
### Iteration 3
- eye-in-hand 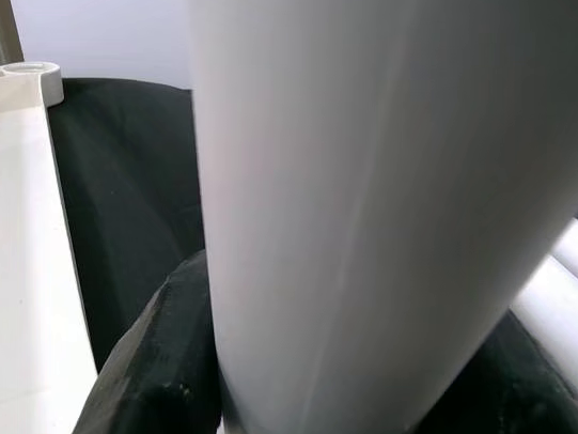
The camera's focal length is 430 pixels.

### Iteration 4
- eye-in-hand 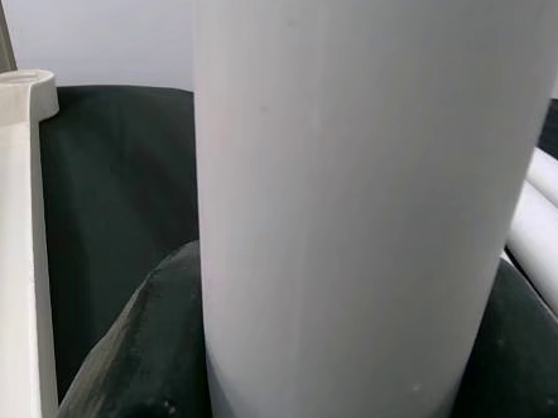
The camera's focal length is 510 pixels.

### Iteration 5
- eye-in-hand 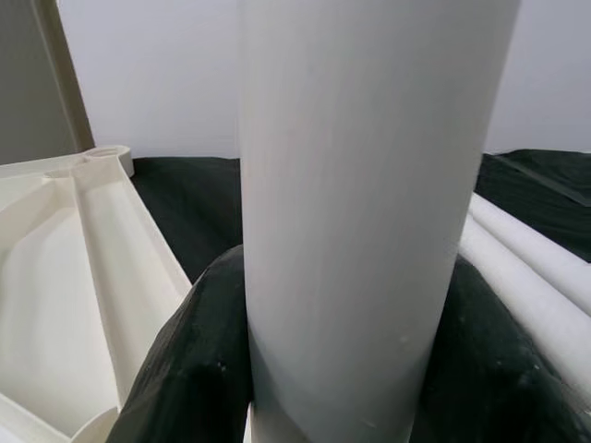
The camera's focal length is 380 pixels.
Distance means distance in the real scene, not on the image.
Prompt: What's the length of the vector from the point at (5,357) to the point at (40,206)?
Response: ~208 millimetres.

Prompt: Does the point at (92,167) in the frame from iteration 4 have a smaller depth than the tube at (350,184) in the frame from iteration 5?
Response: Nope.

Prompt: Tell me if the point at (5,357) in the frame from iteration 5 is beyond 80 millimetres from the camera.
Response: Yep.

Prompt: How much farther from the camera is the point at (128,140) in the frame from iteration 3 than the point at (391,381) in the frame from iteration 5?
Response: 334 millimetres.

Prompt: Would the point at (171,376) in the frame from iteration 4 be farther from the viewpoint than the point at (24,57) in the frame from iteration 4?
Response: Nope.

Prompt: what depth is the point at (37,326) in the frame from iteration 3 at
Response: ~179 millimetres.

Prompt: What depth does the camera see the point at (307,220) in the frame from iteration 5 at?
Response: ~53 millimetres.

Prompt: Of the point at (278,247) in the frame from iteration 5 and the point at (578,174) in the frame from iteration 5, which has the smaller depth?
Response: The point at (278,247) in the frame from iteration 5.

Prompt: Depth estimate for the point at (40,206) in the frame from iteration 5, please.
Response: ~357 millimetres.

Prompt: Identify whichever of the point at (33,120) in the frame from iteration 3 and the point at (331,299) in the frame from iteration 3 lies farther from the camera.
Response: The point at (33,120) in the frame from iteration 3.

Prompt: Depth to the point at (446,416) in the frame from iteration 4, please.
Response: ~63 millimetres.

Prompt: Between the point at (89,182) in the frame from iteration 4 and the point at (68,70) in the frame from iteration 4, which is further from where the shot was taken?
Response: The point at (68,70) in the frame from iteration 4.

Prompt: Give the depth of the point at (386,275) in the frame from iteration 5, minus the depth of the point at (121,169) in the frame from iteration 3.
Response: -281 millimetres.

